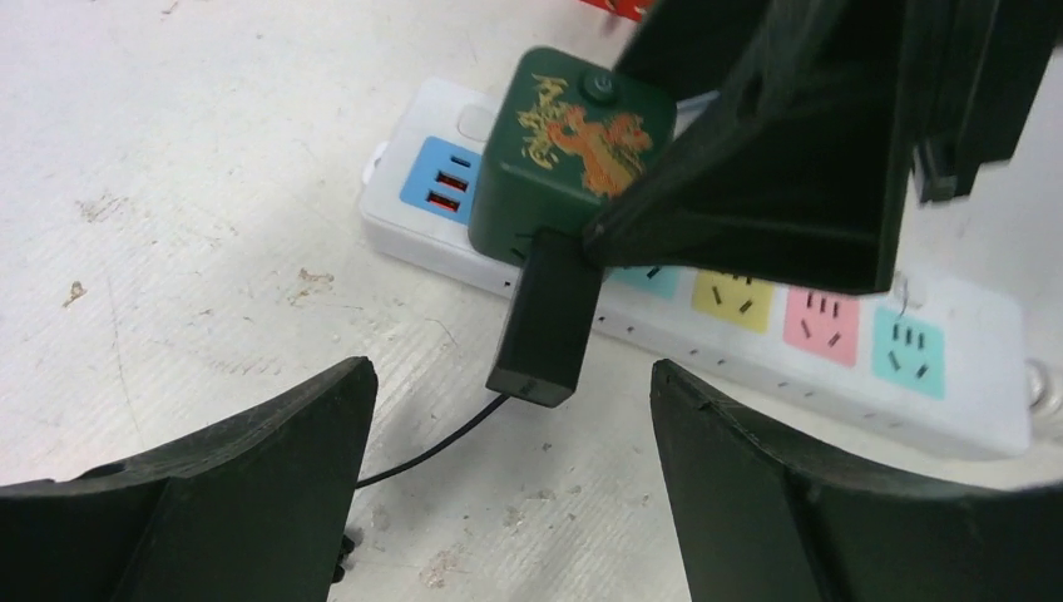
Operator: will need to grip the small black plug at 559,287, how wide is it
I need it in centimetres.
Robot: About 2.5 cm
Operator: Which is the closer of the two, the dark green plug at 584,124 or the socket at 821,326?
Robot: The dark green plug
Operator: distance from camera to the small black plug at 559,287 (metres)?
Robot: About 0.169 m
